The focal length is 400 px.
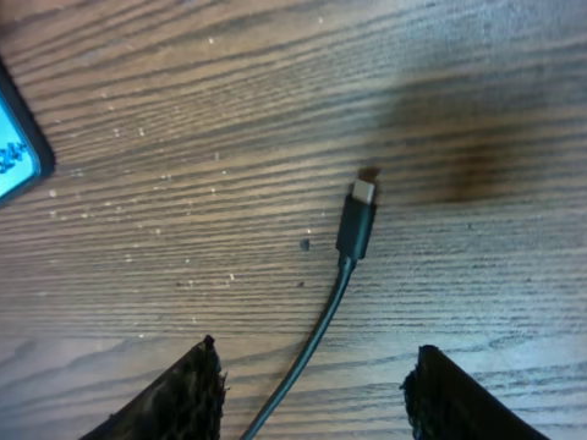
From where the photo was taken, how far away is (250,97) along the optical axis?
0.472ft

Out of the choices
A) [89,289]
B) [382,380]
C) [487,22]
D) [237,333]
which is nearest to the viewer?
[487,22]

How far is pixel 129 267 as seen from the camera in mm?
193

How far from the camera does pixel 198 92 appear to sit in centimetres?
15.1

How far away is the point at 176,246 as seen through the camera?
0.584 ft

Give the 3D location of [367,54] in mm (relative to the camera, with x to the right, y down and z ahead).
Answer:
(24, -53, 124)

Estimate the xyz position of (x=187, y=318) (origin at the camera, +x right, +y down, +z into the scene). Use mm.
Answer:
(-49, 46, 189)

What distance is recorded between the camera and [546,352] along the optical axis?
0.130 meters

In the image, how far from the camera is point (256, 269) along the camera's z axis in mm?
166

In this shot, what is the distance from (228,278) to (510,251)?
111mm

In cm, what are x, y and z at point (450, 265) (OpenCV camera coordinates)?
(5.5, 1.6, 13.4)

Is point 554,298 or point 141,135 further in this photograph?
point 141,135

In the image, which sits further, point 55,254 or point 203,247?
point 55,254

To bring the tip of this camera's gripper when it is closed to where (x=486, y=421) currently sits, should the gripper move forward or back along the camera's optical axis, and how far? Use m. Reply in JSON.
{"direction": "back", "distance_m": 0.037}

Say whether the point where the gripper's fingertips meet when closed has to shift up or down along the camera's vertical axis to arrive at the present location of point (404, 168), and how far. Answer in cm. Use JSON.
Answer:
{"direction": "up", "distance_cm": 5.2}

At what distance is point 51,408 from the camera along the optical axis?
257 millimetres

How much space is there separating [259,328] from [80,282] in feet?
0.333

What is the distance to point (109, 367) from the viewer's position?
0.222 m

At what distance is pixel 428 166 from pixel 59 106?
0.158 m

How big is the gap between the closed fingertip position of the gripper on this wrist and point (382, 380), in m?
0.077

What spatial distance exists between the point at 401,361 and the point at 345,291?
0.036m

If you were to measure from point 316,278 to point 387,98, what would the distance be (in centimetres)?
7.2

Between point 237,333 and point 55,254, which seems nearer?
point 237,333

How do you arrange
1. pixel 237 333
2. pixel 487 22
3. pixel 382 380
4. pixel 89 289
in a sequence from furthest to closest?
pixel 89 289
pixel 237 333
pixel 382 380
pixel 487 22

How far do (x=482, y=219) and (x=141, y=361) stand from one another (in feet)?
0.589

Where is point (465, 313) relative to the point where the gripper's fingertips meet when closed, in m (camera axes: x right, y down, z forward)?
(0.054, -0.001, 0.043)

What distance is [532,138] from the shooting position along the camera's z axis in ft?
0.371
